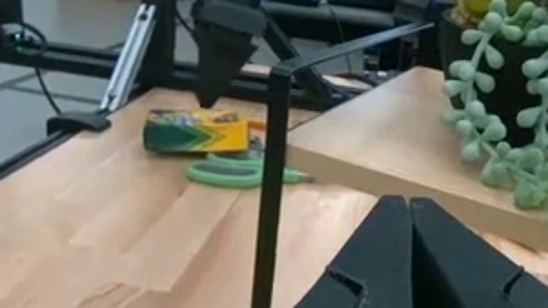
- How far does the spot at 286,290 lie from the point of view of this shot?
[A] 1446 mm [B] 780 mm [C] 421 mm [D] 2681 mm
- C
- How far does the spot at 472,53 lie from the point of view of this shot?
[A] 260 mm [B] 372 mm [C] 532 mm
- A
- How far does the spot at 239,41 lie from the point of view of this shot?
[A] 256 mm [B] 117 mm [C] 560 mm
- C
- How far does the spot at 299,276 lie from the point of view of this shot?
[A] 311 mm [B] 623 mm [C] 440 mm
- C
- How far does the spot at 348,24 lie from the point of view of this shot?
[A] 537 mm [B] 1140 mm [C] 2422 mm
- B
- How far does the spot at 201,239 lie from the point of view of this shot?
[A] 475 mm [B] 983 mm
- A
